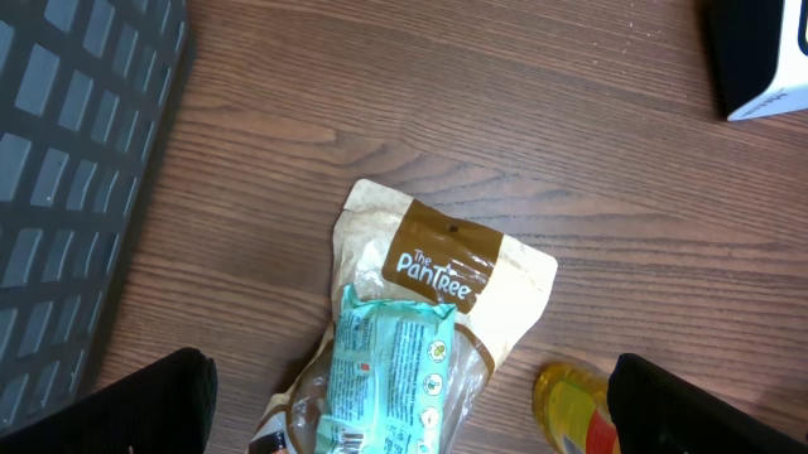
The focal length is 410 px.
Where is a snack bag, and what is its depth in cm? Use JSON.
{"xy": [419, 256], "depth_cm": 27.1}
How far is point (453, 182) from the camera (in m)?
0.31
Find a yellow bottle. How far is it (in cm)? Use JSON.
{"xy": [571, 407], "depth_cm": 25.4}
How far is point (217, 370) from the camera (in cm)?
29.2
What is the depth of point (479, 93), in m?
0.32
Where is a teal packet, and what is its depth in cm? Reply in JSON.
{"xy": [383, 411], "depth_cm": 24.5}
